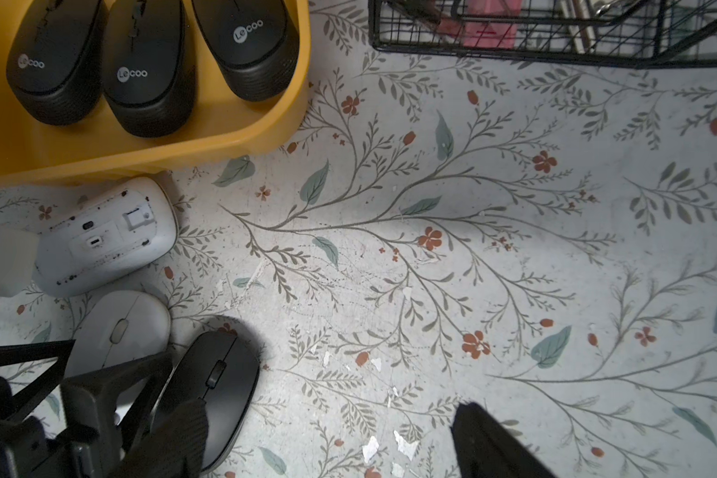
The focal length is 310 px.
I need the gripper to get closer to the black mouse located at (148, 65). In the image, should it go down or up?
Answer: up
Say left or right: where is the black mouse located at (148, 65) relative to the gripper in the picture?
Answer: left
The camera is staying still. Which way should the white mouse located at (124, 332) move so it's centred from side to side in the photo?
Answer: right
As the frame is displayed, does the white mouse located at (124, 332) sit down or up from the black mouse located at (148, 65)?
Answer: down
